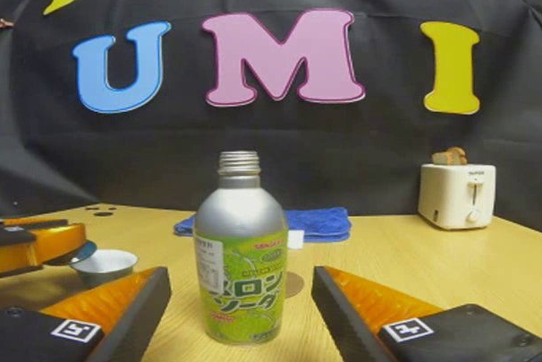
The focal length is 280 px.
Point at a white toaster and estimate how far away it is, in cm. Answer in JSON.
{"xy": [456, 185], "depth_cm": 42.2}
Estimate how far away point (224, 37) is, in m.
0.62
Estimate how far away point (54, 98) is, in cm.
73.2
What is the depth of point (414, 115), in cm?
56.2
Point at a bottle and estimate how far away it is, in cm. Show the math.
Position in the image: (241, 221)
Edges: (195, 248), (285, 248)
Size in the image = 285 - 195 = 90 px
Real size ≈ 5.9 cm
Depth = focal length · real size / size in the image = 280 · 5.9 / 90 = 18.4 cm
